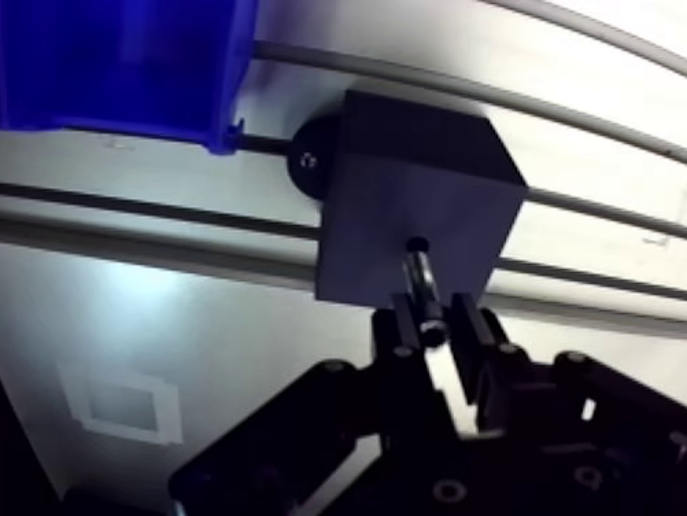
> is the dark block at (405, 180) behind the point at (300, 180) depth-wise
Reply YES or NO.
NO
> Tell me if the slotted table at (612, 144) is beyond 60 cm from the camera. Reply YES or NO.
NO
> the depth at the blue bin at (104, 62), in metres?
Depth: 0.227 m.
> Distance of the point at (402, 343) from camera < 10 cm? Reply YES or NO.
NO
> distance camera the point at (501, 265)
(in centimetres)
31.6 cm from the camera.
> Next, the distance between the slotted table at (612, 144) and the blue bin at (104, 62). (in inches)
roughly 10.6 in
